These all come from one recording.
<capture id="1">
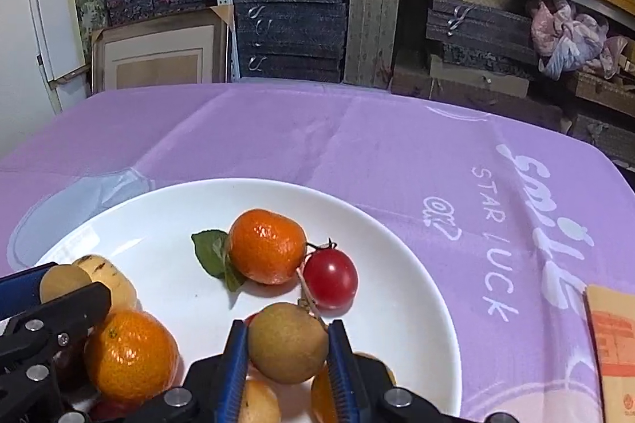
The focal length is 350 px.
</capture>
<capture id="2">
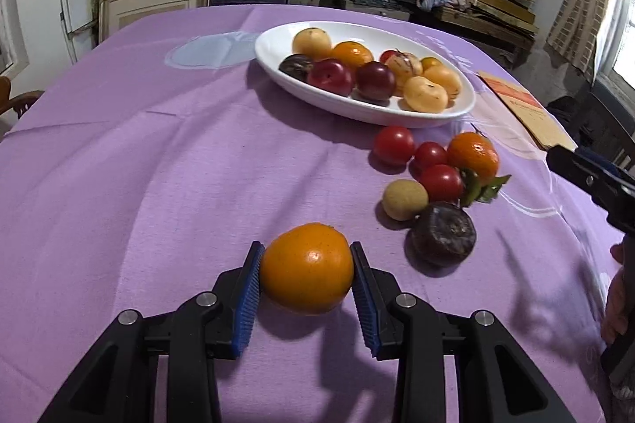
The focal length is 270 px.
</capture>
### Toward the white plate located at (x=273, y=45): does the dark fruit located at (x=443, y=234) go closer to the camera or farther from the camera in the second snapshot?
Farther

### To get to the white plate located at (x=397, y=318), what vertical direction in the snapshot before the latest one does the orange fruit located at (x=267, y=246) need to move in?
Down

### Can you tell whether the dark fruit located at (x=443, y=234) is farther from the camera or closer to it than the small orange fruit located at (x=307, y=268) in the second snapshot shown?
Farther

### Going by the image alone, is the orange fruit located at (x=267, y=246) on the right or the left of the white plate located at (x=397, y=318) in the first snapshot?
Left

